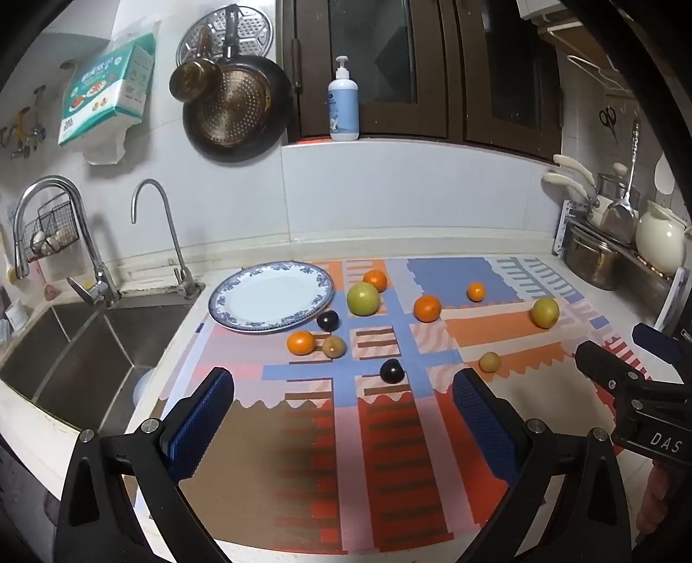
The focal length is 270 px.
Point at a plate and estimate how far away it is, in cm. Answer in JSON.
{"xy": [272, 296], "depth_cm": 44.5}
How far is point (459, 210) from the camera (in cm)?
53.4
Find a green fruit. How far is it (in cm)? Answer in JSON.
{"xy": [361, 298], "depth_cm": 37.7}
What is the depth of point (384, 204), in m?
0.522
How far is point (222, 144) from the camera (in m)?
0.398
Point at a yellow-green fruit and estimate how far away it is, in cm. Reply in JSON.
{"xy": [544, 311], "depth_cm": 32.3}
